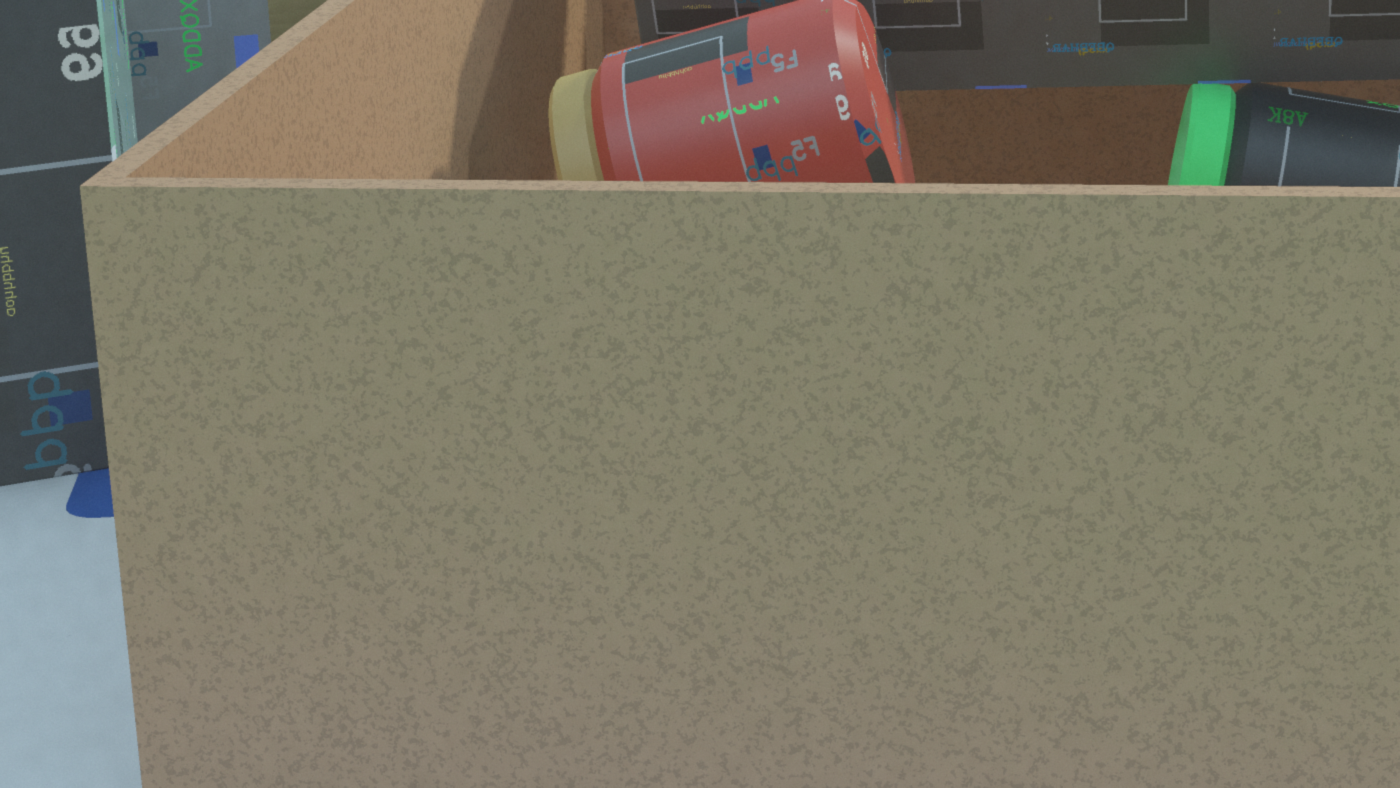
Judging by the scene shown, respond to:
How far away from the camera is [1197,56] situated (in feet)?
3.453

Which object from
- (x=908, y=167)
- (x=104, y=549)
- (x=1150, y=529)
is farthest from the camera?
(x=908, y=167)

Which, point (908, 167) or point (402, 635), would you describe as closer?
point (402, 635)

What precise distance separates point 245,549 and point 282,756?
55 millimetres

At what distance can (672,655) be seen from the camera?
2.398ft

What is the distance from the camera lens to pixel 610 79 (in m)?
0.997

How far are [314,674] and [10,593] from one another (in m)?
0.216

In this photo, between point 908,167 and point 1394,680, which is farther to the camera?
point 908,167

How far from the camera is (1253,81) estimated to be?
3.467ft

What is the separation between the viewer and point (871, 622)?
720mm

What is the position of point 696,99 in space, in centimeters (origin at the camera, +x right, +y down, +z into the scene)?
(-0.1, -9.5, 98.1)

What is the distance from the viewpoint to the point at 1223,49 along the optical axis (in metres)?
1.049

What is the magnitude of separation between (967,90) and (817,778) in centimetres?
59.3

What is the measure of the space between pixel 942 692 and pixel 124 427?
206mm

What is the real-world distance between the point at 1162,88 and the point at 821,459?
59.8cm

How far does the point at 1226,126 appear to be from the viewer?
1.042 meters

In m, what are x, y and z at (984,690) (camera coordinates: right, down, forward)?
(0.067, 0.070, 0.721)

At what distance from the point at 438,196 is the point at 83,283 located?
0.338 metres

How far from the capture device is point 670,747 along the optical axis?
0.739m

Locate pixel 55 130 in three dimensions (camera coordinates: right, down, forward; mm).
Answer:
(-209, -86, 991)

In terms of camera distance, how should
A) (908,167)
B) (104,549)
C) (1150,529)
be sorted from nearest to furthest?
(1150,529) → (104,549) → (908,167)

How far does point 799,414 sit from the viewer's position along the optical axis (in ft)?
2.316

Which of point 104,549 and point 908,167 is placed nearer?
point 104,549
